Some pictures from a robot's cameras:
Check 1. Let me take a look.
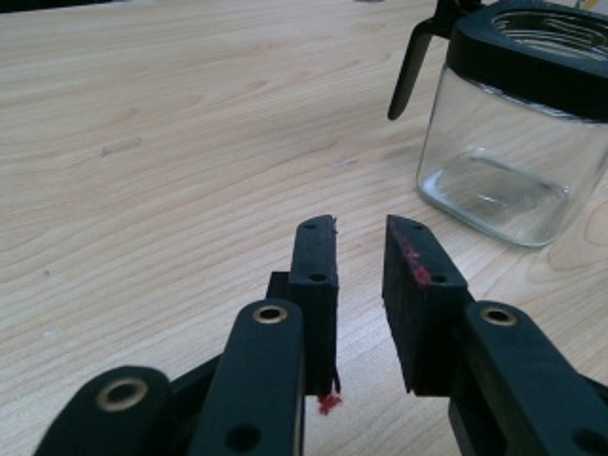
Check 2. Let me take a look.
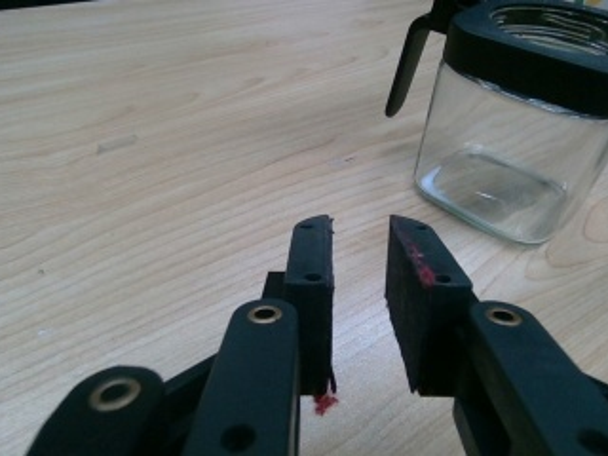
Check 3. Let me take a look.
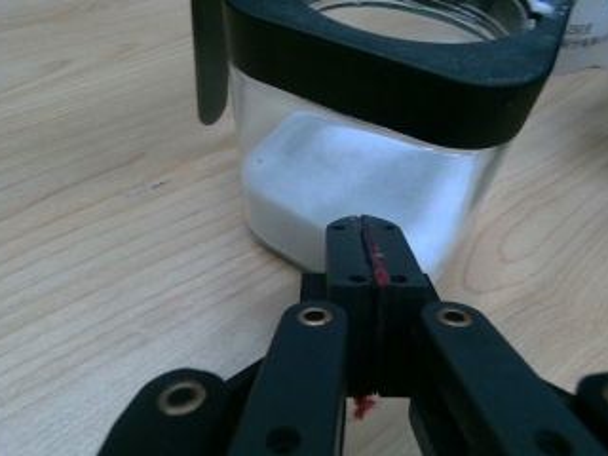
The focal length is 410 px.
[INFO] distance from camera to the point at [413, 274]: 85 millimeters.
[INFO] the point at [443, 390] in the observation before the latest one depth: 81 millimeters.
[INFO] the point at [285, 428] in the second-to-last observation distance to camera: 49 millimeters.
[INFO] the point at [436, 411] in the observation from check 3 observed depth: 73 millimeters.
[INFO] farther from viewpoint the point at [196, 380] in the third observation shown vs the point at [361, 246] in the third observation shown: The point at [361, 246] in the third observation shown.
